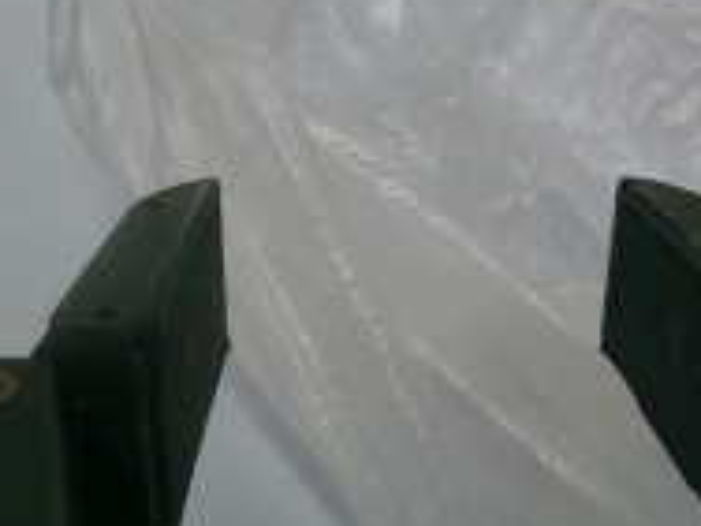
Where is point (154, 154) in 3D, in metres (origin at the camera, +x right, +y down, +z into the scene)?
(-0.049, -0.028, 0.206)

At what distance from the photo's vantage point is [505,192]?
0.561 ft

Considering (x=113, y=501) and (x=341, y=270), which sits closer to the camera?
(x=113, y=501)

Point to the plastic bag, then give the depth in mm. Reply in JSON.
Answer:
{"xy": [624, 31], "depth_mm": 176}

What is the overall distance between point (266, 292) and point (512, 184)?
0.192 ft

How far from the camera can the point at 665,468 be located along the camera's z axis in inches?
5.59

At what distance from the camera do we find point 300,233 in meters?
0.183

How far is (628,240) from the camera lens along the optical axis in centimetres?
9.5

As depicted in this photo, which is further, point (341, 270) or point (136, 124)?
point (136, 124)

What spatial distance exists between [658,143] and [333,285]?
74 mm

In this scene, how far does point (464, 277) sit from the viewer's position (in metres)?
0.167

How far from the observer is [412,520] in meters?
0.153

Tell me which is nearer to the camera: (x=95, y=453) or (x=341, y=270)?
(x=95, y=453)

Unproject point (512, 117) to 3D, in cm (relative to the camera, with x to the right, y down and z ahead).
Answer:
(3.6, -3.2, 17.7)

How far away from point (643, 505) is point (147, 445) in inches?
3.93

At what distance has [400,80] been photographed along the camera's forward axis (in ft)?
0.623

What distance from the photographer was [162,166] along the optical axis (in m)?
0.203
